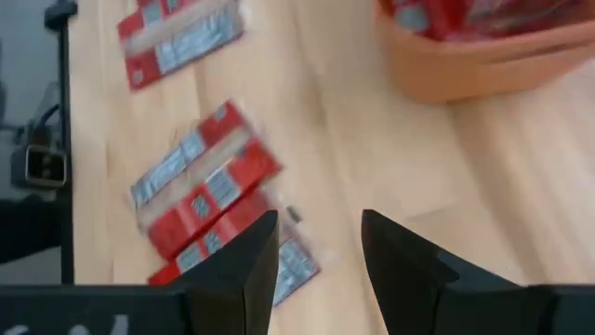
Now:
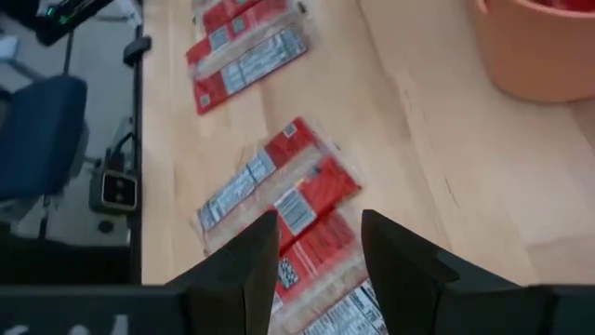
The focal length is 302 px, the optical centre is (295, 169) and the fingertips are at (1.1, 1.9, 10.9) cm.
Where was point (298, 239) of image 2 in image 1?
[225, 213]
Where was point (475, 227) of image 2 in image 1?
[370, 203]
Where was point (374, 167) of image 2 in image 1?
[293, 150]
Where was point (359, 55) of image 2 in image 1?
[286, 44]
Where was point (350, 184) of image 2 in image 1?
[272, 165]
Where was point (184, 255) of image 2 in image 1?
[118, 231]
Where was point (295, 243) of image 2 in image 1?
[222, 216]
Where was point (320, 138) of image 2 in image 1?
[248, 121]
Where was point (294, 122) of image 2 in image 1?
[225, 104]
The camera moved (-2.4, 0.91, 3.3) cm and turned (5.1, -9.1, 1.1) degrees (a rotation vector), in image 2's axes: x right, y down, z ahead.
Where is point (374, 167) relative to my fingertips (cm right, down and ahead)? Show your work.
Same point in image 1: (293, 150)
Lens distortion: small
Without the rotation = (293, 150) rotated by (-5.1, 9.1, -1.1) degrees = (341, 176)
Disparity in x = 341 − 374 = -33 px
Pixels from centre = 341 − 295 = 46 px
Depth = (focal length × move right − pixels from centre × move ahead) ÷ disparity = (302 × (-2.4) − 46 × 3.3) ÷ (-33) = (-724.8 − 151.8) ÷ (-33) = -876.6 ÷ (-33) = 26.6 cm
Right of the camera = (x − centre x) × depth ÷ focal length = (374 − 295) × 26.6 ÷ 302 = 7.0 cm
Down from the camera = (y − centre y) × depth ÷ focal length = (167 − 169) × 26.6 ÷ 302 = -0.2 cm
Offset = (right, down, depth) − fingertips = (7.0, -0.2, 26.6) − (1.1, 1.9, 10.9) = (5.9, -2.1, 15.7) cm
If I closed now, would that point be between the fingertips? no
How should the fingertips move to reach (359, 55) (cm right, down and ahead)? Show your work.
Same point in image 1: (286, 44)
Lens distortion: small
Without the rotation = (286, 44) rotated by (-5.1, 9.1, -1.1) degrees = (332, 73)
Disparity in x = 332 − 359 = -27 px
Pixels from centre = 332 − 295 = 37 px
Depth = (focal length × move right − pixels from centre × move ahead) ÷ disparity = (302 × (-2.4) − 37 × 3.3) ÷ (-27) = (-724.8 − 122.1) ÷ (-27) = -846.9 ÷ (-27) = 31.4 cm
Right of the camera = (x − centre x) × depth ÷ focal length = (359 − 295) × 31.4 ÷ 302 = 6.7 cm
Down from the camera = (y − centre y) × depth ÷ focal length = (55 − 169) × 31.4 ÷ 302 = -11.9 cm
Offset = (right, down, depth) − fingertips = (6.7, -11.9, 31.4) − (1.1, 1.9, 10.9) = (5.6, -13.8, 20.5) cm
If I closed now, would that point be between the fingertips? no
